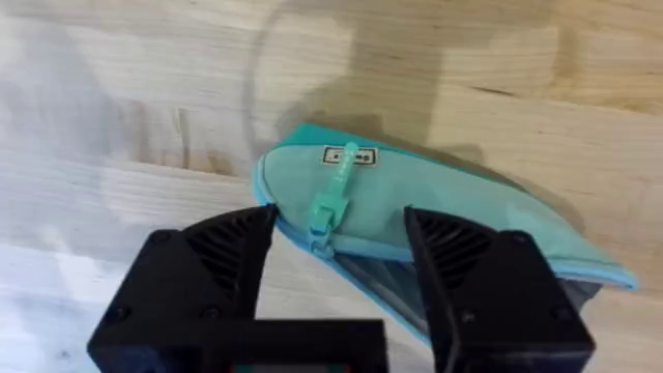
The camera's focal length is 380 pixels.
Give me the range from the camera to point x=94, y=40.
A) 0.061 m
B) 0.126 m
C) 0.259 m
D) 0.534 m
C) 0.259 m

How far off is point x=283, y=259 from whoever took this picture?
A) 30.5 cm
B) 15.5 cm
A) 30.5 cm

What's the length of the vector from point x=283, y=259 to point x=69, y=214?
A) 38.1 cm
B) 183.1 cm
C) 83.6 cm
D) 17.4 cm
D) 17.4 cm

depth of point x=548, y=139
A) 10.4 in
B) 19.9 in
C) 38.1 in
A) 10.4 in

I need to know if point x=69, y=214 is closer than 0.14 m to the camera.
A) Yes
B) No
B) No

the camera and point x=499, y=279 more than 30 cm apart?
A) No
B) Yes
A) No

